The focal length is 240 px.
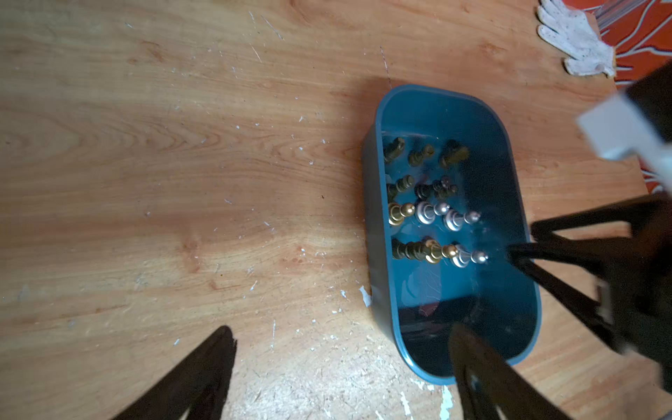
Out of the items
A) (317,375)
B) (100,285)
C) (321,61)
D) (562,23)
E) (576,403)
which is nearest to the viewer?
(100,285)

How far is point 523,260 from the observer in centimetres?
20.5

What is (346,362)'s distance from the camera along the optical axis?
0.732ft

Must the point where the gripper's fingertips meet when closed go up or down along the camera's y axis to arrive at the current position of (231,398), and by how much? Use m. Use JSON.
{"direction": "down", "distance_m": 0.097}

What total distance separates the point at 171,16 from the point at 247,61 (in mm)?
77

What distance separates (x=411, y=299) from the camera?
10.00 inches

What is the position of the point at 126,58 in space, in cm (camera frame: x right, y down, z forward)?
(-19.0, -12.1, 21.0)

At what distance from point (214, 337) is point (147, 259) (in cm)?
15.3

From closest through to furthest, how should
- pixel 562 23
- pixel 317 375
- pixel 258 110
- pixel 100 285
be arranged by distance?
pixel 100 285 < pixel 317 375 < pixel 258 110 < pixel 562 23

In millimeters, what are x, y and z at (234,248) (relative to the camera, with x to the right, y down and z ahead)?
(-94, 38, 210)

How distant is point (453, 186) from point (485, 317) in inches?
5.56

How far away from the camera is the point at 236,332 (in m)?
0.20

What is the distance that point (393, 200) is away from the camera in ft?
0.87

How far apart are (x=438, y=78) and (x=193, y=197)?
335 mm

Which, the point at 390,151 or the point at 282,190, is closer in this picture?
the point at 282,190

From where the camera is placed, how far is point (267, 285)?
21.3 cm

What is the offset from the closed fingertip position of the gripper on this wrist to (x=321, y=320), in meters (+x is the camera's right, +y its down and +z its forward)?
(-0.017, 0.053, 0.127)

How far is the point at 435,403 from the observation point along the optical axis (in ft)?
0.80

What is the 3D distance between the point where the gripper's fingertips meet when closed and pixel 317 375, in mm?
153

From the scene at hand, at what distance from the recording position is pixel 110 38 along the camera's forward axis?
0.21 m

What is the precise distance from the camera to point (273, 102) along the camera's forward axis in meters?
0.25

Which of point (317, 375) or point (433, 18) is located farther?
point (433, 18)

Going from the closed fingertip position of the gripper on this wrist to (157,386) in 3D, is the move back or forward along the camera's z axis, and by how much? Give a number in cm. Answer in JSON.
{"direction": "back", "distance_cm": 3.1}

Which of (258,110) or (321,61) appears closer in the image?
(258,110)

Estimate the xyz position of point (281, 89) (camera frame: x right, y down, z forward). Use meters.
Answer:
(-0.062, -0.115, 0.252)

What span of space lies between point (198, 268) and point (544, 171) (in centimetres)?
48.2

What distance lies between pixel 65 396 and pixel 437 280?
0.32 m
